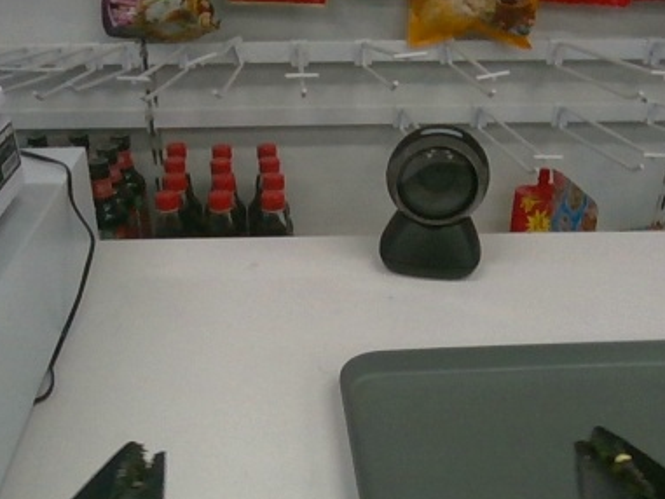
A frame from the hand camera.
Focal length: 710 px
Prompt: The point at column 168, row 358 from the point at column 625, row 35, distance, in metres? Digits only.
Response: 0.919

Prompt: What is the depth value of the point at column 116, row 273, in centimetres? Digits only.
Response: 65.7

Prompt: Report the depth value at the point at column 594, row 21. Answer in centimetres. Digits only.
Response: 110.8

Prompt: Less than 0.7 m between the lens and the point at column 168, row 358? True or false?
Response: true

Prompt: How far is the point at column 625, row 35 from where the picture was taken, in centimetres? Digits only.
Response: 112.3

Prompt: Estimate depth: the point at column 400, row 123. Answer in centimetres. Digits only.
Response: 113.9

